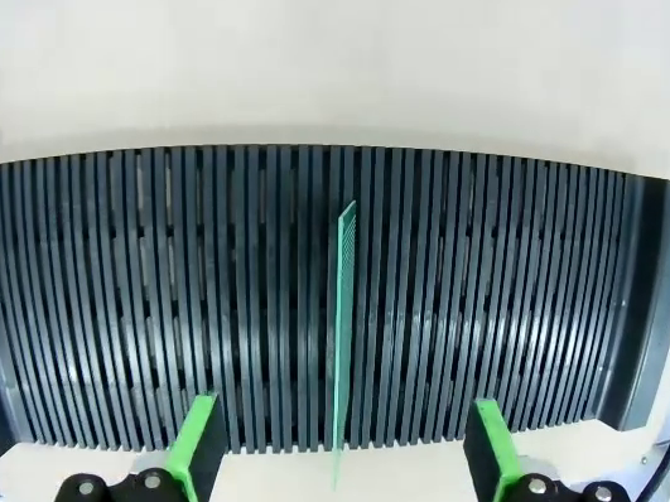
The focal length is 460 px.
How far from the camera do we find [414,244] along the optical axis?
0.792 feet

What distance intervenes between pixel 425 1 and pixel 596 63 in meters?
0.125

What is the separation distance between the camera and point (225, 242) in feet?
0.739

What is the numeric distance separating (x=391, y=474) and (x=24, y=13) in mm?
390

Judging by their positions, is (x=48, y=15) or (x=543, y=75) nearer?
(x=48, y=15)

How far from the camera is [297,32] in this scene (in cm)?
22.8

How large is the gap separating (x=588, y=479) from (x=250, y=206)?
36.9 centimetres

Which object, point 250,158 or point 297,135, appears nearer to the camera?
point 250,158

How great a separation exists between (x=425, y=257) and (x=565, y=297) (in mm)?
100

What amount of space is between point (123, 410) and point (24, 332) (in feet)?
0.249

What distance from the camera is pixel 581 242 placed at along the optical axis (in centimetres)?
25.4

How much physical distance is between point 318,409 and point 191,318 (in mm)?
90

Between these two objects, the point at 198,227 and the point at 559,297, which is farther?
the point at 559,297

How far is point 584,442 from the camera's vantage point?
12.31 inches

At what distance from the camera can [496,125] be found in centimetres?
25.2

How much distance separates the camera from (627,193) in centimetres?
24.8

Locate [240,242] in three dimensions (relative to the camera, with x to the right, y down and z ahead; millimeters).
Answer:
(-48, -4, 227)

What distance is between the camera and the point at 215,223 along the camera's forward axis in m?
0.226

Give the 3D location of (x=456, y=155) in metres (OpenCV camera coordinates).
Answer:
(0.064, -0.051, 0.231)

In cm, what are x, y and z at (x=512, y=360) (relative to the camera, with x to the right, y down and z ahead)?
(11.1, 6.7, 26.1)

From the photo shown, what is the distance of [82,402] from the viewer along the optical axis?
0.230 metres
